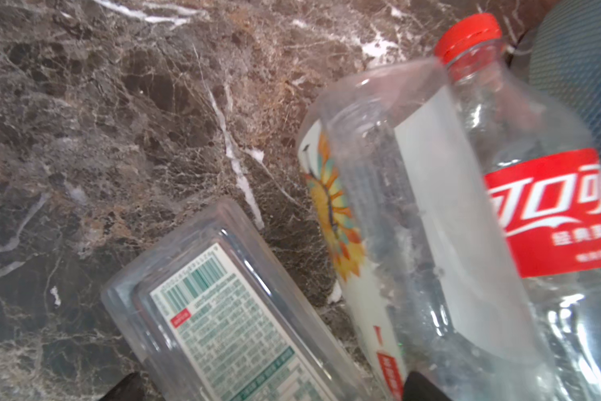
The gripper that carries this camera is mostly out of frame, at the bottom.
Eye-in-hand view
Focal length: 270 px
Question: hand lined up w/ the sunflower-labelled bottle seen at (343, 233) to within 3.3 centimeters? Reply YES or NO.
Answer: NO

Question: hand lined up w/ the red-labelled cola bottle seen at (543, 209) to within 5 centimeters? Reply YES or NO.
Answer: NO

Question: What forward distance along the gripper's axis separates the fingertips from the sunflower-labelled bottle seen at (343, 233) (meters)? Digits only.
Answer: 0.025

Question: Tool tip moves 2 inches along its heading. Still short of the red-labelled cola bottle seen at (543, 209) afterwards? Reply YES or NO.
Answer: NO

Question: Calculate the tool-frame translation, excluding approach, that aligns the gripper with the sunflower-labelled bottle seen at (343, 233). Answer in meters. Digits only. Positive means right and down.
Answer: 0.028, -0.044

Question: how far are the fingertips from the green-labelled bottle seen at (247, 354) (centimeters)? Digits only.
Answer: 1.9

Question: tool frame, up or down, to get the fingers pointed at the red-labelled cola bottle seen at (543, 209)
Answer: up

